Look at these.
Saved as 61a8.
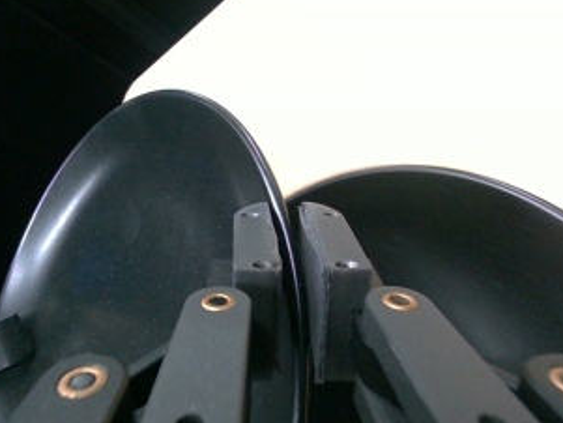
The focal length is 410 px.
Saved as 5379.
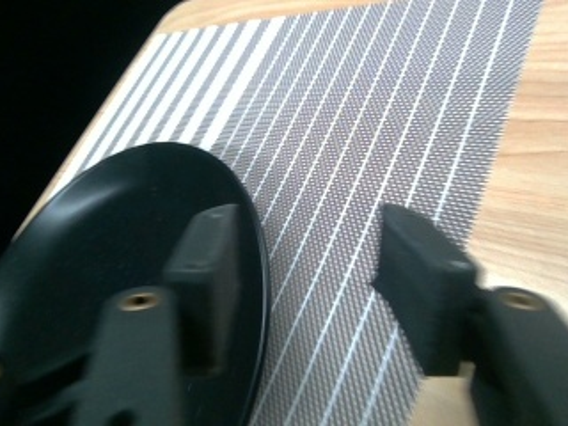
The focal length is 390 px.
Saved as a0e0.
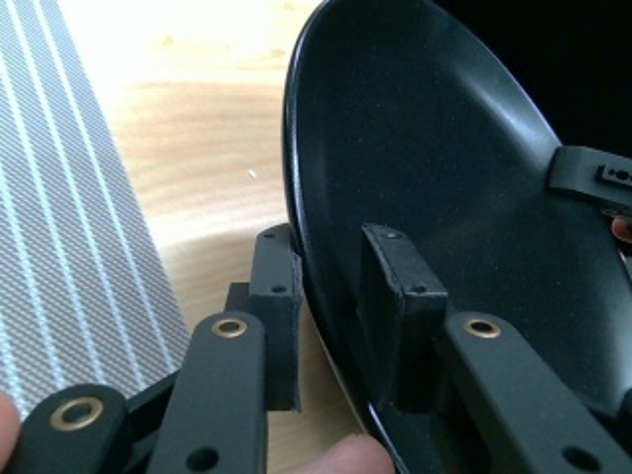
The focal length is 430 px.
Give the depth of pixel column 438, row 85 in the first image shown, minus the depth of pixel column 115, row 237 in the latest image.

1.4 inches

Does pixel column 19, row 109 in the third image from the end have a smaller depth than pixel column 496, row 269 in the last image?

no

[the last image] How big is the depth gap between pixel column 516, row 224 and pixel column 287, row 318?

approx. 5.3 inches

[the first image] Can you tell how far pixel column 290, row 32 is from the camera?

approx. 13.9 inches

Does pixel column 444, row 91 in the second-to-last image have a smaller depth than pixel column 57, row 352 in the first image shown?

yes

